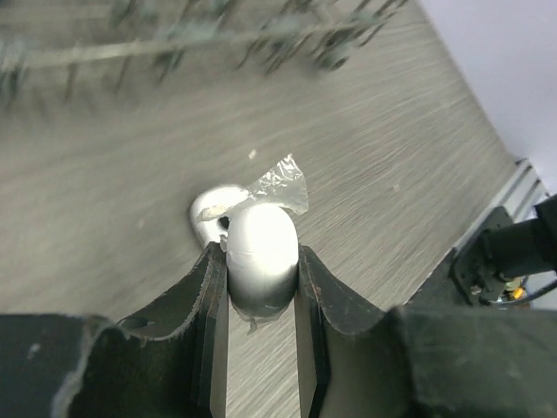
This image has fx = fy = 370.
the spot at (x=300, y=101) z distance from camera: 37.4 centimetres
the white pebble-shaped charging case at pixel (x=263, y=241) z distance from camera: 11.9 centimetres
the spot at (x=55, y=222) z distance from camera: 21.0 centimetres
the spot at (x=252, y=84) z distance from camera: 34.3 centimetres
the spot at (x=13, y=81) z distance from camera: 16.3 centimetres
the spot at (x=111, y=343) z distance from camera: 3.9 centimetres
